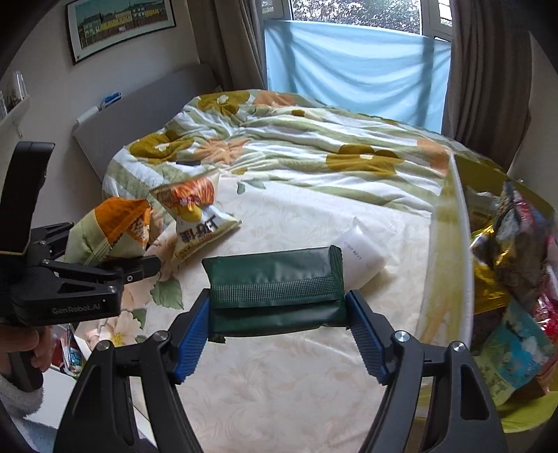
Q: At which pixel can you see the yellow-green cardboard box, and how far away, in millimeters? Return JSON.
A: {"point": [450, 251], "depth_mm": 160}
Q: Given 100 mm, is the white packet nearer the camera than that? Return JSON.
A: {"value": false}
Q: What's the camera's distance to pixel column 344, row 126? Use millimeters. Return JSON.
A: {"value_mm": 858}
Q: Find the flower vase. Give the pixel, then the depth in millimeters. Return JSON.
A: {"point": null, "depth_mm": null}
Q: Can the camera see the dark green packet right now? Return JSON.
A: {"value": true}
